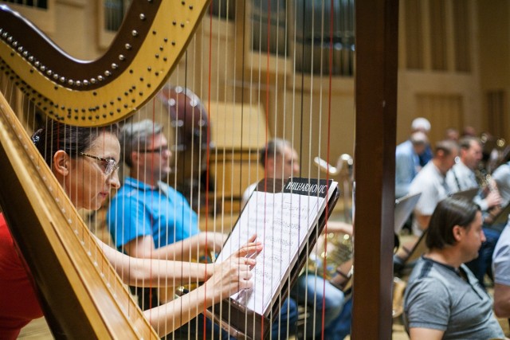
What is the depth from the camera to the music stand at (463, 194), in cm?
315.8
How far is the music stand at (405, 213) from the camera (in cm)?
290.6
